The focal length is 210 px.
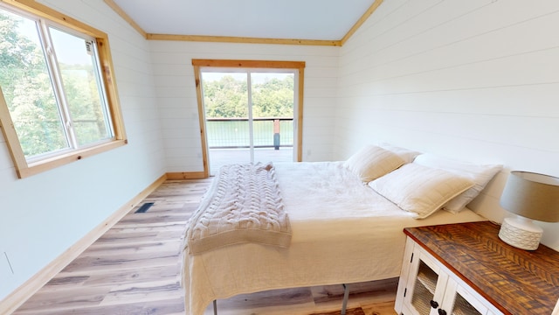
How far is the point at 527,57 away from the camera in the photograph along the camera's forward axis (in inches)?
48.8

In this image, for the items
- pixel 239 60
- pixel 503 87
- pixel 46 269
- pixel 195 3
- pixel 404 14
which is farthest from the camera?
pixel 239 60

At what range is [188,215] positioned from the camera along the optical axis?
265cm

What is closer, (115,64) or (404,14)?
(404,14)

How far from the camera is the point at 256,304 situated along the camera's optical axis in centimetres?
151

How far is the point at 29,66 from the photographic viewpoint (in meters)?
1.74

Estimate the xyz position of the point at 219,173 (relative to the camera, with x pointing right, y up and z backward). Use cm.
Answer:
(-59, -16, -211)

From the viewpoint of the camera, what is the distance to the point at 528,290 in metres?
0.89

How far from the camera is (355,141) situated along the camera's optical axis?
335 centimetres

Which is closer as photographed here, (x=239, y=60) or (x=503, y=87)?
(x=503, y=87)

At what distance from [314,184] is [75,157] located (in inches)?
88.9

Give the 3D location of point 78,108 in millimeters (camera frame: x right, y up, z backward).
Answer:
(-2093, 513, -2223)

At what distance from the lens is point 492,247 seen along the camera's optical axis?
3.84 ft

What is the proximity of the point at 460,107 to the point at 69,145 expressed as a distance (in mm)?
3520

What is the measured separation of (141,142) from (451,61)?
12.3 feet

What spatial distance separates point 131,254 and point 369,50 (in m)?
3.62

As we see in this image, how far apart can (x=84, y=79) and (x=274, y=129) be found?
409 centimetres

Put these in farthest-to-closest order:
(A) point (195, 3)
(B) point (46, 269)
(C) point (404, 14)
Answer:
(A) point (195, 3), (C) point (404, 14), (B) point (46, 269)

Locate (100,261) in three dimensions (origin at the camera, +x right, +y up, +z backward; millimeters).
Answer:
(-1586, -919, -1898)

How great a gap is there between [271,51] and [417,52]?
2303 millimetres

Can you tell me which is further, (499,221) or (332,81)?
(332,81)

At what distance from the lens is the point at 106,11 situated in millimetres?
2523

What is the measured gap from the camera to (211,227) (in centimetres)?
121
